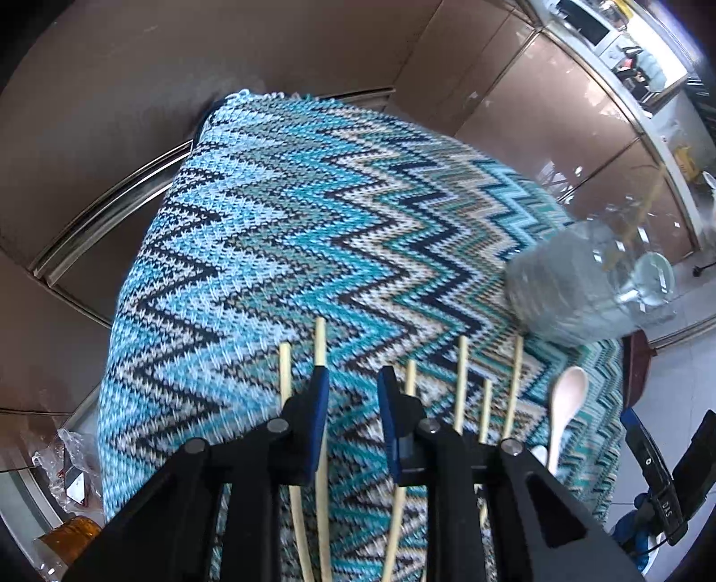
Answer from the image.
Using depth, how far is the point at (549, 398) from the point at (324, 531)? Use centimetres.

21.3 cm

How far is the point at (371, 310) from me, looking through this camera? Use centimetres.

16.6 cm

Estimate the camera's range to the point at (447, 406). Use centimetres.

16.1 cm

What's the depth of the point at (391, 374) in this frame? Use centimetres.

11.4 cm

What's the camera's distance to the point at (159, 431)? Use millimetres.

106 mm

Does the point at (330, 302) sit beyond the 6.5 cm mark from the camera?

yes

